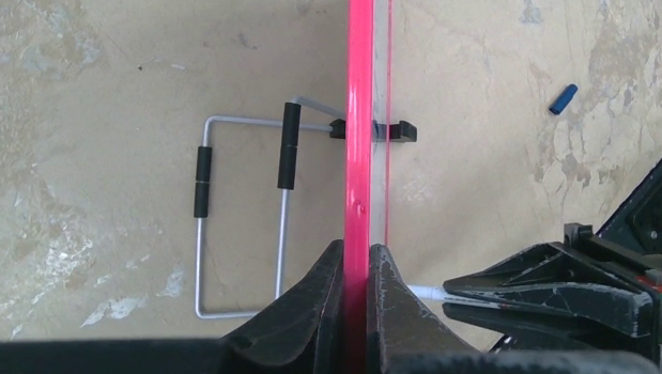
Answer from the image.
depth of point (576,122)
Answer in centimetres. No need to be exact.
~48 cm.

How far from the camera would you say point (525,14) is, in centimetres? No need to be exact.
~45 cm.

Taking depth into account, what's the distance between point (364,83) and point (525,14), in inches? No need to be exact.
~17 in.

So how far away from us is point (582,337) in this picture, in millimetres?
~245 mm.

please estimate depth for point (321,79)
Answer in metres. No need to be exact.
~0.39 m.

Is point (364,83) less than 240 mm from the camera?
Yes.

